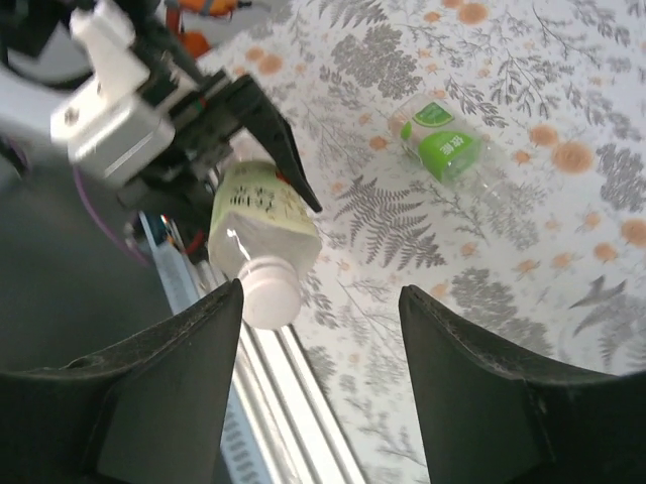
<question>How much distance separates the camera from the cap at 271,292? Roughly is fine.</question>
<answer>About 7 inches.</answer>
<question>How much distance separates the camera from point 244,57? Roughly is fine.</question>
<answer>About 25 inches.</answer>
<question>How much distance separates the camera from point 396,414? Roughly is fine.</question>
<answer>About 16 inches.</answer>
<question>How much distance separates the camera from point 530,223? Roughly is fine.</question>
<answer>About 17 inches.</answer>
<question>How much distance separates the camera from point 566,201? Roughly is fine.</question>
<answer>About 17 inches.</answer>
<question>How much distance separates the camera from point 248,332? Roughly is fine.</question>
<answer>About 19 inches.</answer>
